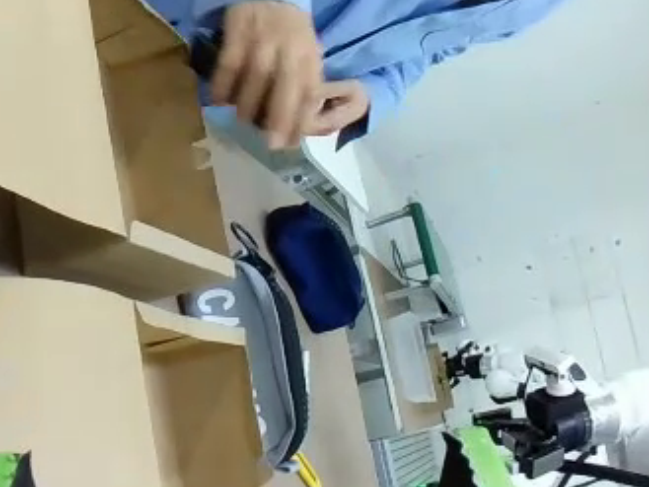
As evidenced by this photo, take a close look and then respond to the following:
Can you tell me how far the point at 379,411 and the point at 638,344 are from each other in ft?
5.717

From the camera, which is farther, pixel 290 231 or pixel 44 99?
pixel 290 231

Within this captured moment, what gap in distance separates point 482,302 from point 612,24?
1547 millimetres

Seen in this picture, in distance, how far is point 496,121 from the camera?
145.09 inches

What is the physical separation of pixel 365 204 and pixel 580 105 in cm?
207.4

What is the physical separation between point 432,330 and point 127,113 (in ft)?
8.730

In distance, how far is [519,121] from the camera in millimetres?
3716

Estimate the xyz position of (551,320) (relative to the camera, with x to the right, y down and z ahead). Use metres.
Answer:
(1.172, 0.380, 3.546)

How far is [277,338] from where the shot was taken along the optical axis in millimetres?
703

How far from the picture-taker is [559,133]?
149.73 inches

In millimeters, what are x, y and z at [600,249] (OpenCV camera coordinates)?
(1451, 20, 3571)

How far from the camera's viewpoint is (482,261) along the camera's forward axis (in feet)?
12.191

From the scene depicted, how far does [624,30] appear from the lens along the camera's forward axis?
3.217 metres

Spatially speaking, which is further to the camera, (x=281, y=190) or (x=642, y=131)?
(x=642, y=131)

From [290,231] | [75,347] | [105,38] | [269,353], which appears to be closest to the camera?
[75,347]

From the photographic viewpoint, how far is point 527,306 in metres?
3.595

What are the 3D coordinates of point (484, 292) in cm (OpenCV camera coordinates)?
(83.6, 24.9, 366.8)

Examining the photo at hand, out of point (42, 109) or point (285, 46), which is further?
point (285, 46)

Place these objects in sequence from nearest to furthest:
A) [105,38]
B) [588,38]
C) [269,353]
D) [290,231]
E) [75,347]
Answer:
[75,347] → [105,38] → [269,353] → [290,231] → [588,38]

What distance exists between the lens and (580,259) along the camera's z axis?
141.07 inches

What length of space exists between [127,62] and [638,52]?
334.5cm

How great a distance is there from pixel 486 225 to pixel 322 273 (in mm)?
2760

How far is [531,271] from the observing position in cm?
363.5
